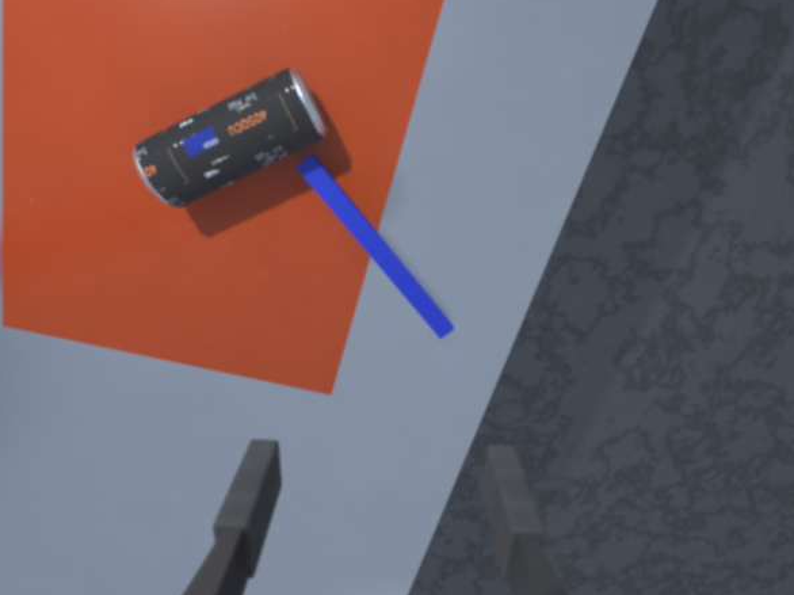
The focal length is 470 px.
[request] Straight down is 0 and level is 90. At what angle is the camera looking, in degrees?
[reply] 20
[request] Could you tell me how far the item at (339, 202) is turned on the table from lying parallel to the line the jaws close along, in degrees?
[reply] 50
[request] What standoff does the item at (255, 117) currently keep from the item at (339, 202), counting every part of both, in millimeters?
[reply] 8
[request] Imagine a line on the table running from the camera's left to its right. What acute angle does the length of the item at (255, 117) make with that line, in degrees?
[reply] 24
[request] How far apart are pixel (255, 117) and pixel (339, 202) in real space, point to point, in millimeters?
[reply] 92
